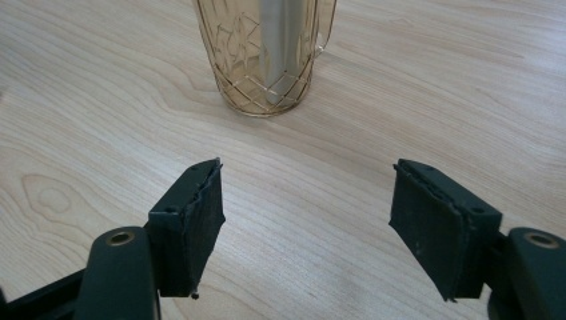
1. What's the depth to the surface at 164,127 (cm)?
I'd estimate 20.8 cm.
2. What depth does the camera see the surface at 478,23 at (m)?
That's 0.264 m.
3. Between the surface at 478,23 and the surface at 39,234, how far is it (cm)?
I'd say 37.5 cm.
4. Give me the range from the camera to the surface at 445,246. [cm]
Roughly 7.5 cm from the viewpoint.
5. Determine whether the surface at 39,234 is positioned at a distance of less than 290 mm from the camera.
yes
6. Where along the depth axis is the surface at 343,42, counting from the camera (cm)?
I'd say 25.5 cm.
